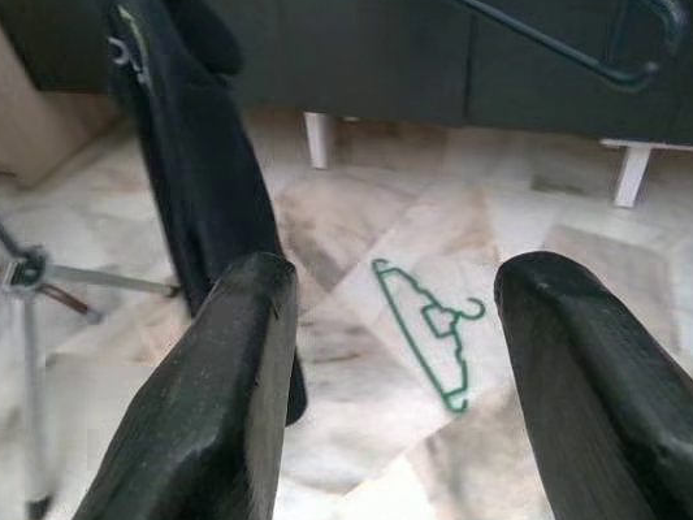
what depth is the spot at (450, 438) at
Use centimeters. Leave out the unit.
82.3

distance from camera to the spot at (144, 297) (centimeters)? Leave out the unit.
108.3

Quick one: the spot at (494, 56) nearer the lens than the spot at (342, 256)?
Yes.

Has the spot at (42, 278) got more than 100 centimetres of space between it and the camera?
No.

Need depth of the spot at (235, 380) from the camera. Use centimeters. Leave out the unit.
6.2

